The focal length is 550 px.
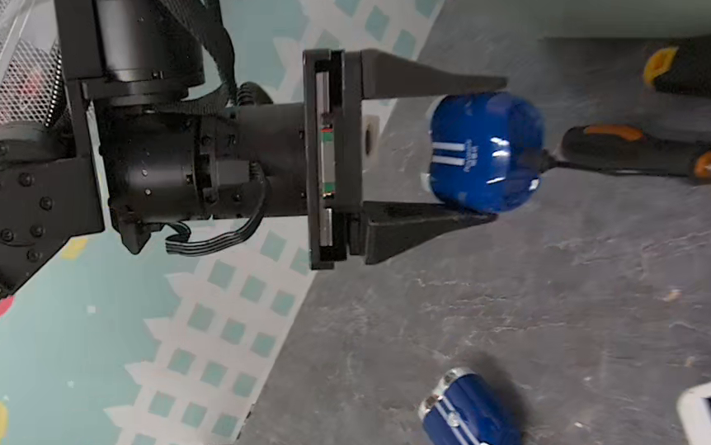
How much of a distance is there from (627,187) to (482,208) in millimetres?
173

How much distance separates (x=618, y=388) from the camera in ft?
1.19

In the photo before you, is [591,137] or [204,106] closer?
[204,106]

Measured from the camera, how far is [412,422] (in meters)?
0.47

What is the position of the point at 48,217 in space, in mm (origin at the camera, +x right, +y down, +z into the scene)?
(-146, -2, 242)

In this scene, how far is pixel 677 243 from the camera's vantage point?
0.38 meters

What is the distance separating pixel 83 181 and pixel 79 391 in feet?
1.63

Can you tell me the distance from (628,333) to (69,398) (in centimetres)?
60.1

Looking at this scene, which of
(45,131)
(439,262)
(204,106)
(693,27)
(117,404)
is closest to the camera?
(45,131)

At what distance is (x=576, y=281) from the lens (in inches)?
16.52

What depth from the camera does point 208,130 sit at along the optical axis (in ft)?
0.91

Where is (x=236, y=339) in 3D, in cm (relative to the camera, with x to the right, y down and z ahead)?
(-16.7, 15.1, 73.3)

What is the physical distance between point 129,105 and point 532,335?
1.034ft

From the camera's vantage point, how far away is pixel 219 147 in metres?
0.28

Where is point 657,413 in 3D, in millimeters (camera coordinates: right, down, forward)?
(168, 104, 341)

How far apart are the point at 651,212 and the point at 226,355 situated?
52.1 cm

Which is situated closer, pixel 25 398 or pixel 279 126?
pixel 279 126

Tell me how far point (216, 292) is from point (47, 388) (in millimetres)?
239

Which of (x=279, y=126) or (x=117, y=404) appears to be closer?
(x=279, y=126)

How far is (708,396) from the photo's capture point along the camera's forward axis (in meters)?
0.30

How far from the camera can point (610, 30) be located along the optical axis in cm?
46.5

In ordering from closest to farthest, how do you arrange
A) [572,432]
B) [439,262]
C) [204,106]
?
1. [204,106]
2. [572,432]
3. [439,262]

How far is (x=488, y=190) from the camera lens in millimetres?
291
